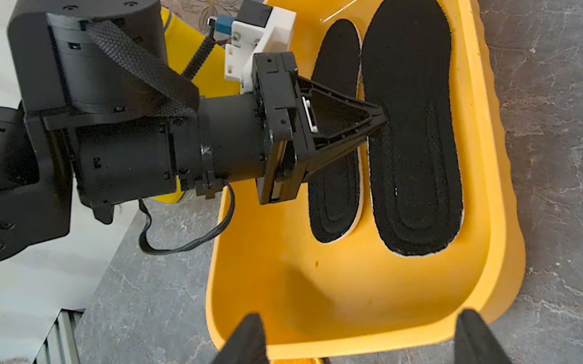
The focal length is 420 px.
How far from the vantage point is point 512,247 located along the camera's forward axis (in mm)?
210

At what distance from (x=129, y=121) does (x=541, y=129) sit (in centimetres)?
26.3

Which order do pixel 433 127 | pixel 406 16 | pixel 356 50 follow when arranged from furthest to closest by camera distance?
pixel 356 50 → pixel 406 16 → pixel 433 127

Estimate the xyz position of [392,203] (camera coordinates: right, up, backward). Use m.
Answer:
(0.079, -0.014, -0.323)

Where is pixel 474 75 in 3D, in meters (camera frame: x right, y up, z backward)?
(0.108, 0.058, -0.230)

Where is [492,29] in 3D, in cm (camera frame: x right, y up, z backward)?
(16.5, 11.5, -31.3)

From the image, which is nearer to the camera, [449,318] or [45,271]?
[449,318]

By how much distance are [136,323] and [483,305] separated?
49.7 centimetres

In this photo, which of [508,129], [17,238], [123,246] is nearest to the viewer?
[17,238]

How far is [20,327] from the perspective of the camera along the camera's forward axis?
2.482ft

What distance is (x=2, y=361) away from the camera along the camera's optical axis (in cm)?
76.0

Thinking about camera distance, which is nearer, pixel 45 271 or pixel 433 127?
pixel 433 127

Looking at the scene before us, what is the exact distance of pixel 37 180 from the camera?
0.814 ft

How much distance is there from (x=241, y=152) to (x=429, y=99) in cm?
15.5

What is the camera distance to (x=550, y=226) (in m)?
0.248

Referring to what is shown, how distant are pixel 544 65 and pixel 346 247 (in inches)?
7.98

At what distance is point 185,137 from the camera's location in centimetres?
27.1

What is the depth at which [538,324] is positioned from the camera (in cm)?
24.2

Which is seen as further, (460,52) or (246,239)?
(246,239)

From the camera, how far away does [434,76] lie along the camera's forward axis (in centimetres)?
32.8

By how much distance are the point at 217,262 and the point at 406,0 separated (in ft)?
0.901

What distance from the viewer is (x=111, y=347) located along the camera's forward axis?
24.57 inches

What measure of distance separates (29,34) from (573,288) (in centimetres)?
31.1
